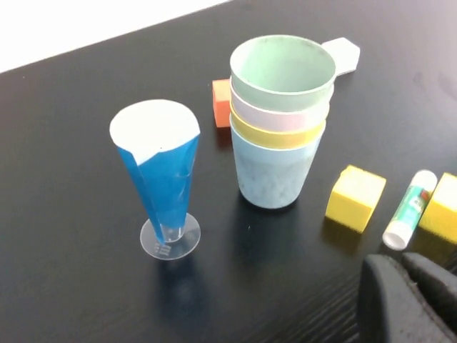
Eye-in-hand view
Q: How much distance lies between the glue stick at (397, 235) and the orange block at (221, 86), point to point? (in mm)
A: approx 233 mm
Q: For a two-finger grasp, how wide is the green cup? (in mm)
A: About 72 mm across.
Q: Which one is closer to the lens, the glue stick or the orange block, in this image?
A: The glue stick is in front.
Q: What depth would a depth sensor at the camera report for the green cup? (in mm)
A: It's roughly 350 mm from the lens.
